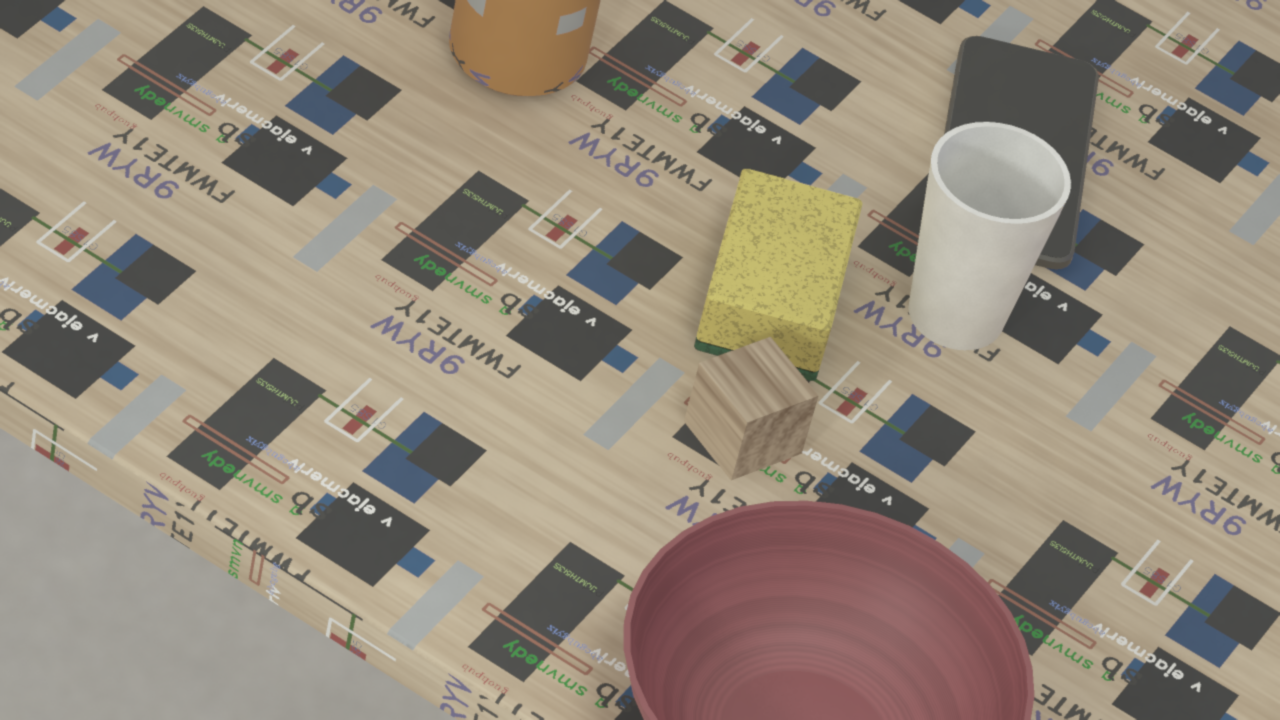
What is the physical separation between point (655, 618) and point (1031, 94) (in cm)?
45.9

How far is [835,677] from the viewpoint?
2.166m

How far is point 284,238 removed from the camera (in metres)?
2.304

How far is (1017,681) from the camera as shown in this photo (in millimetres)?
2119

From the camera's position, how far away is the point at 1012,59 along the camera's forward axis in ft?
8.107

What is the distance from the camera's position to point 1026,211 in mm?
2315

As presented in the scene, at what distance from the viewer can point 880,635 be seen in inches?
85.49

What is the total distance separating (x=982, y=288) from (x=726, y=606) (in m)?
0.234

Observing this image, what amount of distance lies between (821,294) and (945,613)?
20.0cm

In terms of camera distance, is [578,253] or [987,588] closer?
[987,588]

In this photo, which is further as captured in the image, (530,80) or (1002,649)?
(530,80)

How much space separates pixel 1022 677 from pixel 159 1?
1.973ft

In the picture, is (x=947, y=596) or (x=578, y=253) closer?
(x=947, y=596)

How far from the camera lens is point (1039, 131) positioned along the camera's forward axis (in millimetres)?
2436

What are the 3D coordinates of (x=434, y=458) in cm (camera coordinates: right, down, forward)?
(-9.7, 4.6, 222.2)

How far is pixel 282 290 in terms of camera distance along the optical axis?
2.280 metres

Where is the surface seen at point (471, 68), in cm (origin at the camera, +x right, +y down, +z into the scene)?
(-8.5, -14.8, 239.2)
